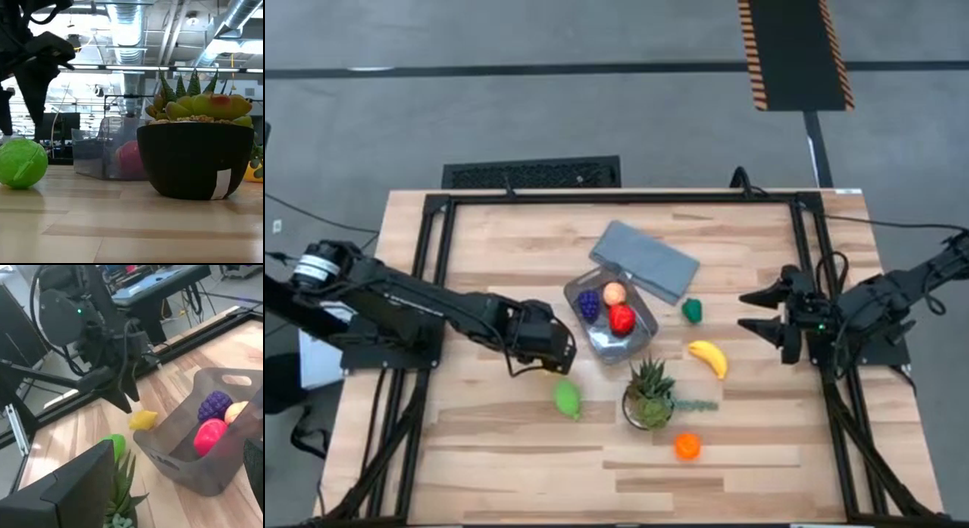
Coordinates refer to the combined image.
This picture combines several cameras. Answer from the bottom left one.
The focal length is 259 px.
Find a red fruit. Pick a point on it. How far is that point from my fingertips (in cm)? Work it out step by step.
Where the fingertips would meet: at (180, 447), depth ≈ 10.9 cm
Red fruit: at (209, 434), depth ≈ 37.0 cm
Ahead = object depth - fingertip depth = 37.0 - 10.9 = 26.1 cm
Right of the fingertips ≈ 6.7 cm
Down from the fingertips ≈ 2.6 cm
Distance = sqrt(ahead^2 + right^2 + down^2) = sqrt(26.1^2 + 6.7^2 + 2.6^2) = 27.1 cm
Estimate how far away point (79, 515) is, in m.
0.07
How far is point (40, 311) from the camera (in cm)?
36.5
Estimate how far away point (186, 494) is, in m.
0.36
